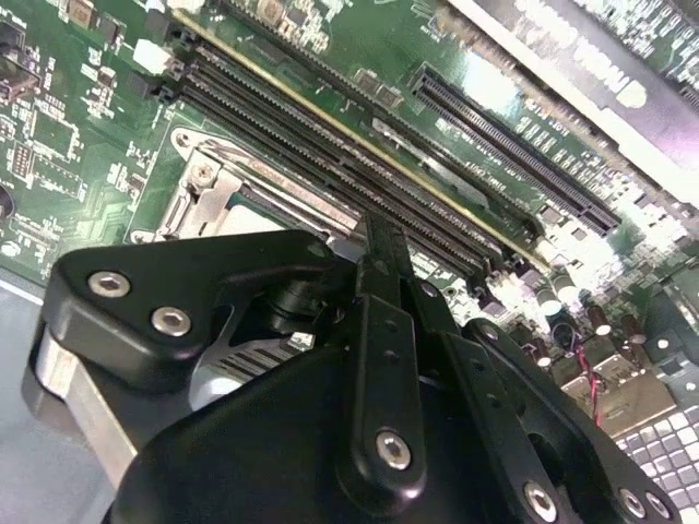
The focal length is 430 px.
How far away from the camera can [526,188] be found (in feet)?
0.531

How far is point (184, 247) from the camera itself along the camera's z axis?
0.288 ft

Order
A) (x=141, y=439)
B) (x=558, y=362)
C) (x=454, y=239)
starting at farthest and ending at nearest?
(x=558, y=362), (x=454, y=239), (x=141, y=439)

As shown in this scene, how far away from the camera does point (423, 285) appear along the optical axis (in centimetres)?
12.7

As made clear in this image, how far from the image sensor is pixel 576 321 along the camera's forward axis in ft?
0.632

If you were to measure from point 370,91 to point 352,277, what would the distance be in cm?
7.0

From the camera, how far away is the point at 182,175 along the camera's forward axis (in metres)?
0.170

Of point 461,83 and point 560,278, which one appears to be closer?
point 461,83

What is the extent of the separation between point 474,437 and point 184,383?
51 mm

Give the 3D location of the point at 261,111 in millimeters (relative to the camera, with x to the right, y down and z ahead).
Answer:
(-31, -52, 153)

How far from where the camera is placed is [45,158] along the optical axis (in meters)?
0.178

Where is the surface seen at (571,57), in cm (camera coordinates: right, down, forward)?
(3.8, -3.5, 7.3)

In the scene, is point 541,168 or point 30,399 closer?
point 30,399

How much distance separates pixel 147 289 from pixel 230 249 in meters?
0.024

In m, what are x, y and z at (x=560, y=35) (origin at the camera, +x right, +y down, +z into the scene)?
(0.036, -0.037, 0.071)

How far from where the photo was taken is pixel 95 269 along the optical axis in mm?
72

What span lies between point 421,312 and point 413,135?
0.071 meters

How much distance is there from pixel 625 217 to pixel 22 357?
0.874ft

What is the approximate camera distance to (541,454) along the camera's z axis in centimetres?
9.4

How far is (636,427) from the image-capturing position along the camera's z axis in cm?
17.8

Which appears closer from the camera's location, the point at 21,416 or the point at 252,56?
the point at 252,56

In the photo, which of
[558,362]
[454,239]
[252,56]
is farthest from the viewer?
[558,362]
